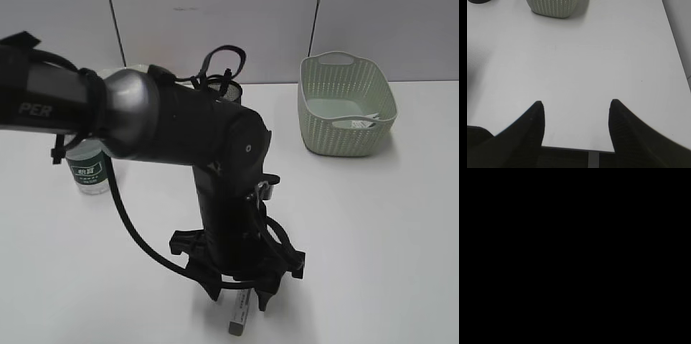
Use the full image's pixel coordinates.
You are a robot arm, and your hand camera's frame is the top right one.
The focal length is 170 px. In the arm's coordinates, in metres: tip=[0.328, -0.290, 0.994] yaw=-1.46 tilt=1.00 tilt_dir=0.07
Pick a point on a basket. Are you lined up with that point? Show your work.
Basket: pixel (555, 7)
Where the gripper would land if lowered straight down: (569, 159)
Gap right in the picture ≈ -0.043 m
Gap up in the picture ≈ 0.348 m
Picture right, in the arm's axes = (cos(yaw), sin(yaw)) = (cos(-1.46), sin(-1.46)) = (0.111, -0.994)
Picture up, in the arm's axes = (-sin(yaw), cos(yaw)) = (0.994, 0.111)
Move = gap right × picture right + gap up × picture up = -0.043 × (0.111, -0.994) + 0.348 × (0.994, 0.111) = (0.341, 0.081) m
New position = tip + move = (0.328, -0.290) + (0.341, 0.081) = (0.669, -0.209) m
Length of the move = √(0.341² + 0.081²) = 0.350 m
Lined up (within 0.02 m)? 0.350 ≥ 0.02, so no
